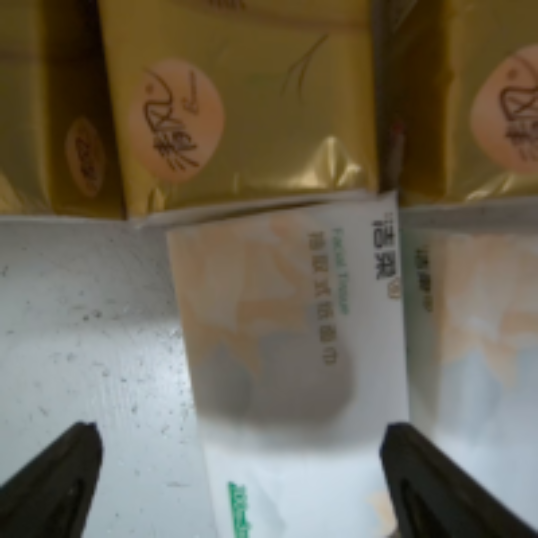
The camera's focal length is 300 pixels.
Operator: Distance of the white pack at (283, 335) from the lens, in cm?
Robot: ~11.5 cm
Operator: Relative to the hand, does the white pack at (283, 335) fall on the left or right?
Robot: Right
